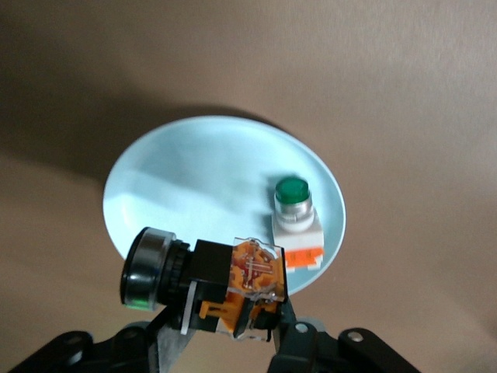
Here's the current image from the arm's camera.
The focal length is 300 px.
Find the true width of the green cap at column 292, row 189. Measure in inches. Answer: 0.9
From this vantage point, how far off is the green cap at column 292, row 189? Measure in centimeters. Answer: 21.4
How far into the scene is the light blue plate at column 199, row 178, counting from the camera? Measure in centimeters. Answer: 22.7
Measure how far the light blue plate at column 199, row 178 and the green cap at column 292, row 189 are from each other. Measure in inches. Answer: 2.8
